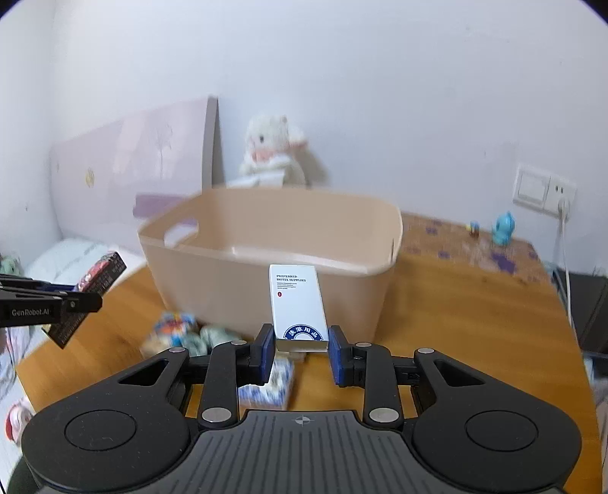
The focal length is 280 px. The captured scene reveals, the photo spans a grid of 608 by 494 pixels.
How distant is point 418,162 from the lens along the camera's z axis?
1.914 feet

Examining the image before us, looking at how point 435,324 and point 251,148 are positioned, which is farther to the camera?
point 251,148

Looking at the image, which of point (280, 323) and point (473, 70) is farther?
point (473, 70)

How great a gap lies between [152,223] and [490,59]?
0.715m

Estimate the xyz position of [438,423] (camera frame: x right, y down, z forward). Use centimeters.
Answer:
(3.0, 3.5, 5.1)

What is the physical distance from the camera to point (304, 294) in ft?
0.506

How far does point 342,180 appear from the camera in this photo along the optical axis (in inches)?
26.93

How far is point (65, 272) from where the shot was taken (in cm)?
96.5

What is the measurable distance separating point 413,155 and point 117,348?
26.41 inches

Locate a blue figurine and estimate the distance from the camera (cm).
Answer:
[504, 228], 49.9 cm

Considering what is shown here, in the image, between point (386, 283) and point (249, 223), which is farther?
point (249, 223)

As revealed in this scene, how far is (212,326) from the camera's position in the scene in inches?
12.37

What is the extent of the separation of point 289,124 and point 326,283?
20.10 inches

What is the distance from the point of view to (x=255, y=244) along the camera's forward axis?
0.475m

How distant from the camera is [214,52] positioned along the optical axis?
615 millimetres

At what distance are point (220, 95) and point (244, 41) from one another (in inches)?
6.98

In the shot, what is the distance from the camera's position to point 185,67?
2.187ft

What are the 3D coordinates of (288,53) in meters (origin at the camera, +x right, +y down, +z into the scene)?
(-0.039, -0.528, 0.559)

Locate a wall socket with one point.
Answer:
(543, 188)
